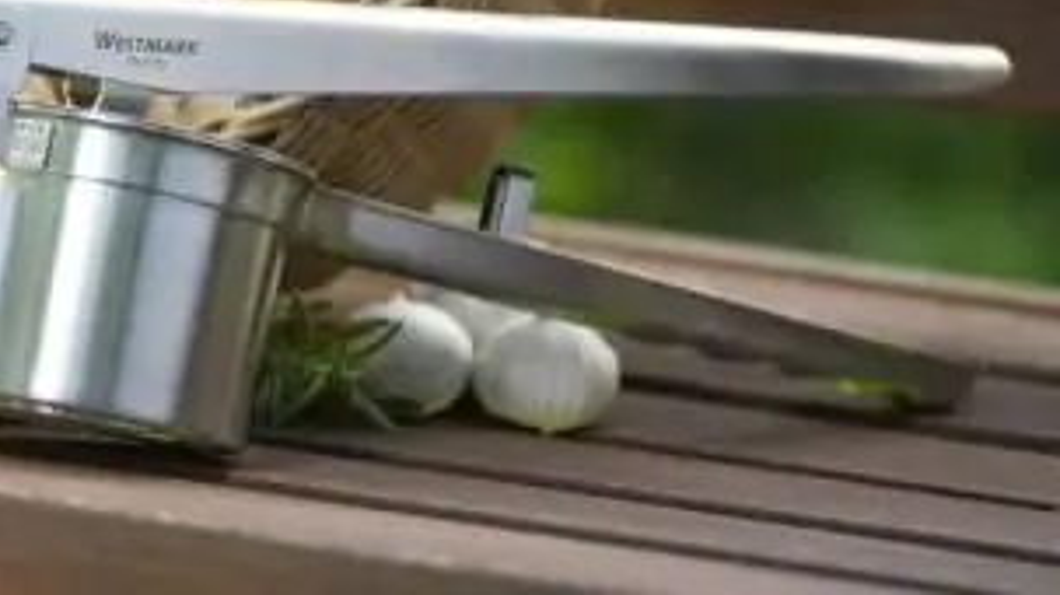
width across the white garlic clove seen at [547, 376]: 0.04 m
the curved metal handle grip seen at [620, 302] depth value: 1.57 m
